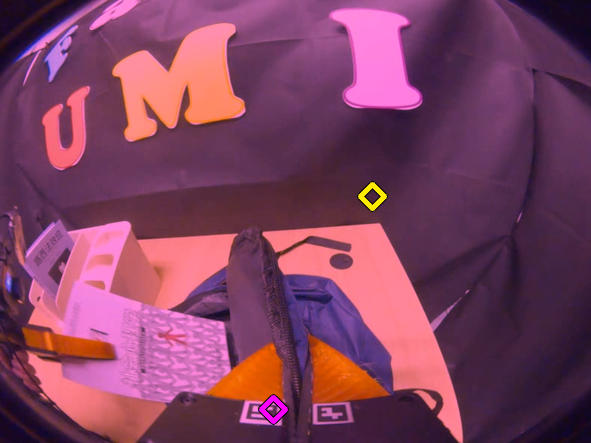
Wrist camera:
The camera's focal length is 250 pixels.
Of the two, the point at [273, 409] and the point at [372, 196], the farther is the point at [372, 196].
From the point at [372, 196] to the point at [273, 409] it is 628 mm.
